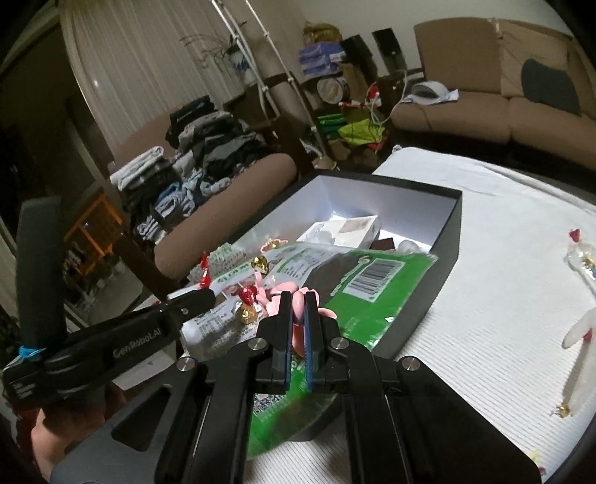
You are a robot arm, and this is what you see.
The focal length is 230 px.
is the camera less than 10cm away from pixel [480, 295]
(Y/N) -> N
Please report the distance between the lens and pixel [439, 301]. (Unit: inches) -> About 10.0in.
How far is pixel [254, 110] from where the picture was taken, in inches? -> Pixel [254, 110] sits about 45.1in away.
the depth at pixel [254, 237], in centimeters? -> Somewhere near 39.1cm.
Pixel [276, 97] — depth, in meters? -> 1.435m from the camera.
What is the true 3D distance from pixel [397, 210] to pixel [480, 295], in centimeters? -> Around 18.3cm, point to point.
